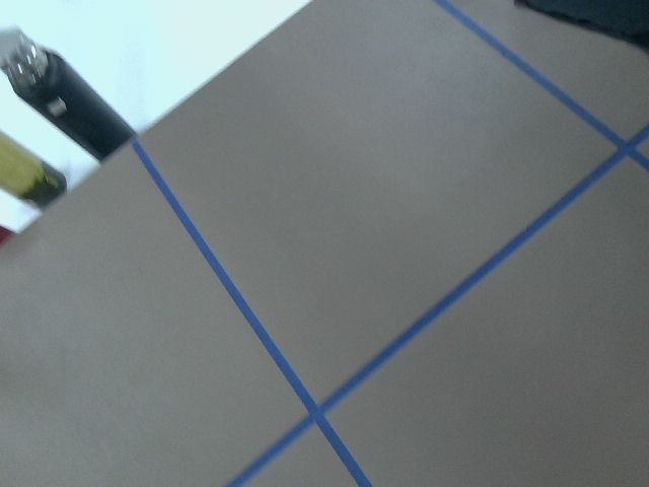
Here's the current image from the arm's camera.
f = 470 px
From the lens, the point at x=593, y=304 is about 0.399 m away.
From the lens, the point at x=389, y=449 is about 0.394 m away.
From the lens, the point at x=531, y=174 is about 0.447 m away.
